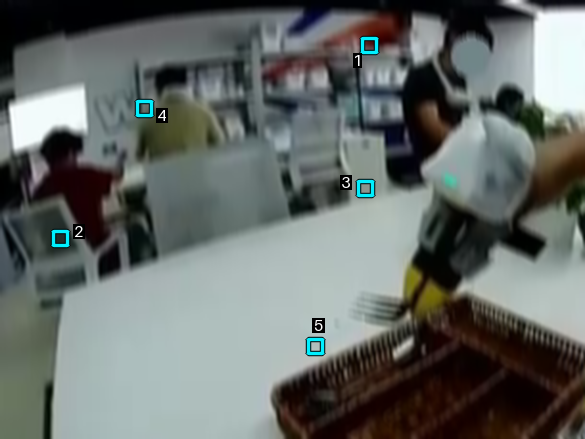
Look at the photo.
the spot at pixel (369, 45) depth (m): 5.67
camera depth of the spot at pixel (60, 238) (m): 1.86
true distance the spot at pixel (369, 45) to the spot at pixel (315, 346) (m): 5.89
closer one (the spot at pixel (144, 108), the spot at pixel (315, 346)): spot at pixel (315, 346)
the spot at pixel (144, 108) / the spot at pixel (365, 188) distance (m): 3.33
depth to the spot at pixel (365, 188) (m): 3.24
